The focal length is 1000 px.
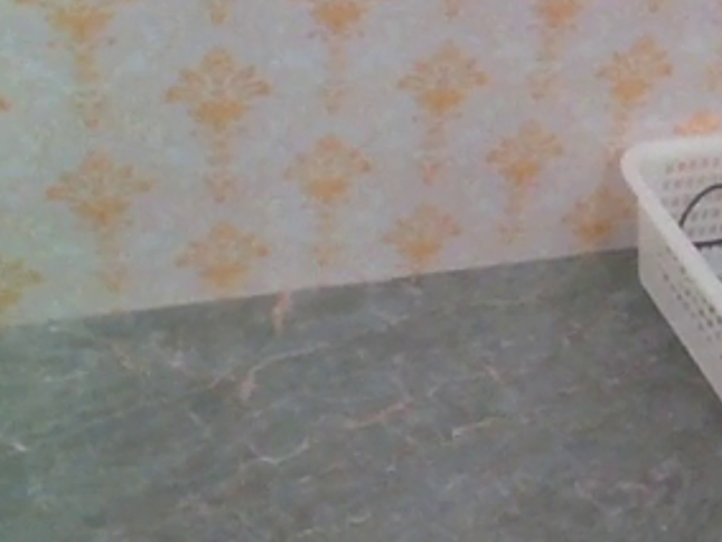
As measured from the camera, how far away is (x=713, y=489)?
61.6cm

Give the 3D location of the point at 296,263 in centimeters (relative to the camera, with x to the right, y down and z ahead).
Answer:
(-4.3, -0.4, 71.9)

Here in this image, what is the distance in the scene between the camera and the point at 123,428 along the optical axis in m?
0.624

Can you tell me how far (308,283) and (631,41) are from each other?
281 mm

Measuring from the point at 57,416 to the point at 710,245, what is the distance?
0.507 meters

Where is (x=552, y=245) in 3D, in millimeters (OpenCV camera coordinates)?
(151, -20, 779)

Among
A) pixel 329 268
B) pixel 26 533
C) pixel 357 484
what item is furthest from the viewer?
pixel 329 268

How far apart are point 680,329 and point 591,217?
0.119 meters

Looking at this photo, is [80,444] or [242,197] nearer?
[80,444]

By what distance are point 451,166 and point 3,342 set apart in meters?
0.313

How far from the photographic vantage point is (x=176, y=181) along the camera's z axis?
0.650m

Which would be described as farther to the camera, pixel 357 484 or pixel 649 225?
pixel 649 225

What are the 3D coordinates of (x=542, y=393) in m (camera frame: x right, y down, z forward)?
(0.125, 0.083, 0.672)

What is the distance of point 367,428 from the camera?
63.7 cm

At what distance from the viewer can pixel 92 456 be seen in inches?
23.87

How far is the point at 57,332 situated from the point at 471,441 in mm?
278

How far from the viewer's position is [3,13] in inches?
21.96

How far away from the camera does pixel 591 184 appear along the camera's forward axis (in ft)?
2.456

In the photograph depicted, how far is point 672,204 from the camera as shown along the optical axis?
75.9 cm

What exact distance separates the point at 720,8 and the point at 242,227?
0.358 meters

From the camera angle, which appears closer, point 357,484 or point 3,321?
point 357,484

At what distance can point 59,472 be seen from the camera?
1.958ft

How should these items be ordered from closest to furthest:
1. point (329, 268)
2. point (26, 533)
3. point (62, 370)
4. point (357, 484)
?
point (26, 533) → point (357, 484) → point (62, 370) → point (329, 268)
